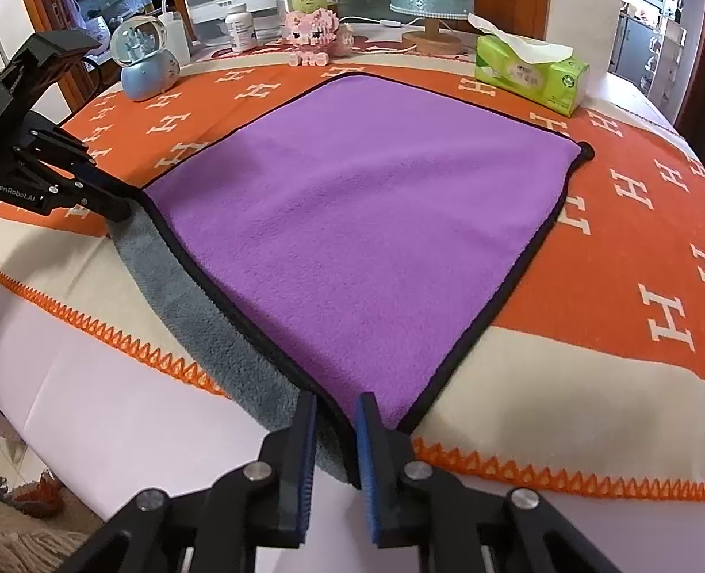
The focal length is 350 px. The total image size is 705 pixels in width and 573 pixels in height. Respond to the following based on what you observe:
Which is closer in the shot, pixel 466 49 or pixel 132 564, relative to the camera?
pixel 132 564

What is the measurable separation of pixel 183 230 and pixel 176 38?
58.2 centimetres

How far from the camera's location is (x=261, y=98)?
0.373 m

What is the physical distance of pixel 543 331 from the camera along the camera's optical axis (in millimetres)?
175

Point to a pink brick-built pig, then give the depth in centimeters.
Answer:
(317, 30), 39.5 centimeters

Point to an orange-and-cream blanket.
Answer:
(679,236)

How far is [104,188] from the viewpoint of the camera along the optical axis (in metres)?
0.222

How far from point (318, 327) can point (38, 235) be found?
353mm

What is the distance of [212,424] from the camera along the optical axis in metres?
0.156

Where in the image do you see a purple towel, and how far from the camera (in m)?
(356, 236), 0.216 m

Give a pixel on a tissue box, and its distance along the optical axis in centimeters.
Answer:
(531, 74), 31.8 centimeters

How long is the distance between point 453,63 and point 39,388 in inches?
23.72

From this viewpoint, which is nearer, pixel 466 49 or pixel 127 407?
pixel 127 407

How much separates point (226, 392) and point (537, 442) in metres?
0.151

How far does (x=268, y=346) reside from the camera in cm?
14.8

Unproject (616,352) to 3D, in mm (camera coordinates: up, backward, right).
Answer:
(-35, -162, 157)

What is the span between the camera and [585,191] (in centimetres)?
24.6

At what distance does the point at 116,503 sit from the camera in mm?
129

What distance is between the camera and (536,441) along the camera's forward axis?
140 millimetres

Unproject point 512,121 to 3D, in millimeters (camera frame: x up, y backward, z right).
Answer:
(167, -300, 161)

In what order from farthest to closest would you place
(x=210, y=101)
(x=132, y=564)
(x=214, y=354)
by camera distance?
1. (x=210, y=101)
2. (x=214, y=354)
3. (x=132, y=564)
